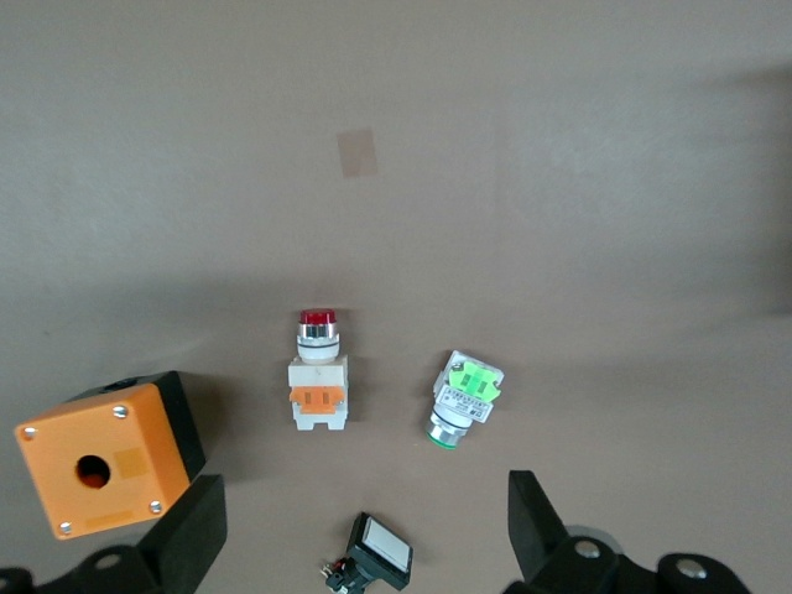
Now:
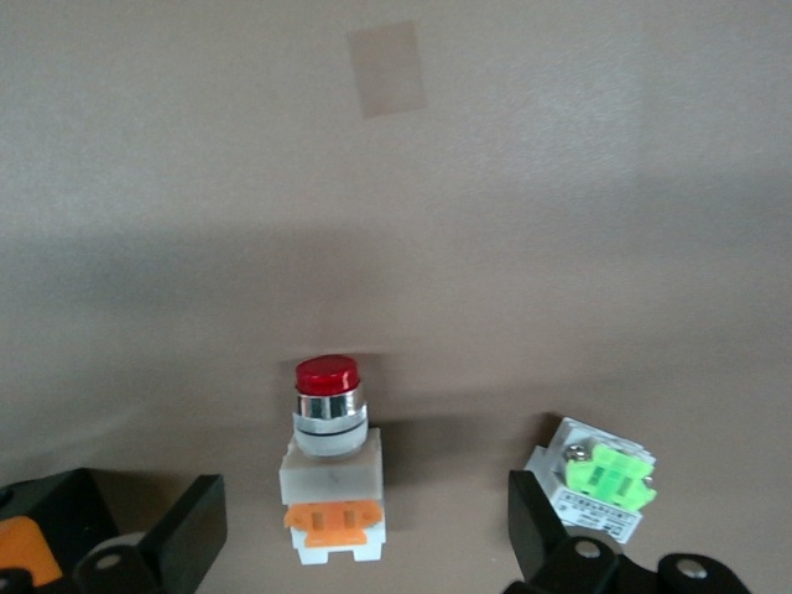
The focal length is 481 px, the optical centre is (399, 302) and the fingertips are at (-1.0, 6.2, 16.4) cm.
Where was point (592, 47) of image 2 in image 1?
[468, 144]
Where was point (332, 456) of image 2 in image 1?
[318, 359]
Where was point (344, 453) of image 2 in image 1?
[325, 358]
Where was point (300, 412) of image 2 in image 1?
[301, 334]
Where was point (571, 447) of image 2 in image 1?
[453, 364]
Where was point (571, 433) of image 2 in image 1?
[455, 357]
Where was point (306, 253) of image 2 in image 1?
[309, 250]
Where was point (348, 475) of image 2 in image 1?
[326, 371]
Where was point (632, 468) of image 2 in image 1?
[486, 376]
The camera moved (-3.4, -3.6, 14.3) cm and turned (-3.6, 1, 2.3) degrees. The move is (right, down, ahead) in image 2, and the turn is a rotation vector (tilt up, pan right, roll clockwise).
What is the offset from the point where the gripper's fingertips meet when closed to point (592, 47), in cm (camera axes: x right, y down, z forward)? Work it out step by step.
Same point in image 1: (468, 144)
Lens distortion: small
With the camera's turn undone = (468, 144) rotated by (3.6, -1, -2.3) degrees = (454, 108)
Disparity in x = 454 − 592 = -138 px
Pixels from centre = 454 − 399 = 55 px
Depth = (focal length × move right − pixels from centre × move ahead) ÷ disparity = (481 × (-3.4) − 55 × 14.3) ÷ (-138) = (-1635.4 − 786.5) ÷ (-138) = -2421.9 ÷ (-138) = 17.6 cm
Right of the camera = (x − centre x) × depth ÷ focal length = (592 − 399) × 17.6 ÷ 481 = 7.1 cm
Down from the camera = (y − centre y) × depth ÷ focal length = (47 − 302) × 17.6 ÷ 481 = -9.3 cm
From the fingertips = (right, down, depth) − fingertips = (7.1, -9.3, 17.6) − (-1.0, 6.2, 16.4) = (8.1, -15.5, 1.2) cm
Would closing now pinch that exact spot? no
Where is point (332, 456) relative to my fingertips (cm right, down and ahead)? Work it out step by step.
Same point in image 1: (318, 359)
Lens distortion: small
With the camera's turn undone = (318, 359) rotated by (3.6, -1, -2.3) degrees = (312, 332)
Disparity in y = 332 − 456 = -124 px
Pixels from centre = 332 − 302 = 30 px
Depth = (focal length × move down − pixels from centre × move ahead) ÷ disparity = (481 × (-3.6) − 30 × 14.3) ÷ (-124) = (-1731.6 − 429) ÷ (-124) = -2160.6 ÷ (-124) = 17.4 cm
Right of the camera = (x − centre x) × depth ÷ focal length = (332 − 399) × 17.4 ÷ 481 = -2.4 cm
Down from the camera = (y − centre y) × depth ÷ focal length = (456 − 302) × 17.4 ÷ 481 = 5.6 cm
From the fingertips = (right, down, depth) − fingertips = (-2.4, 5.6, 17.4) − (-1.0, 6.2, 16.4) = (-1.4, -0.6, 1.0) cm
Would closing now pinch that exact spot? maybe
